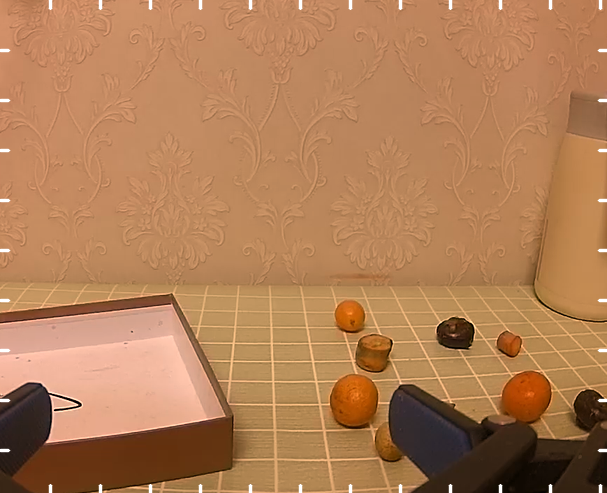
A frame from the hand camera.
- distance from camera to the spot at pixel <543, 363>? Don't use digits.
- forty-eight centimetres
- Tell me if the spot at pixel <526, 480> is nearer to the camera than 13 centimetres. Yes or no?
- yes
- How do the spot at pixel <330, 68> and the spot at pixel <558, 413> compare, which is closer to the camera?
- the spot at pixel <558, 413>
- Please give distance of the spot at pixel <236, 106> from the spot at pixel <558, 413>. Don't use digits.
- forty-seven centimetres
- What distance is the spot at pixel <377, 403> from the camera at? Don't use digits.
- forty-two centimetres
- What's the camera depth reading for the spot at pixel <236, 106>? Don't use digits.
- sixty centimetres
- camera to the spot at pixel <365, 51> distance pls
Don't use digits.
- fifty-nine centimetres
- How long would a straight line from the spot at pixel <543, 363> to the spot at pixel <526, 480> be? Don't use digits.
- forty-five centimetres
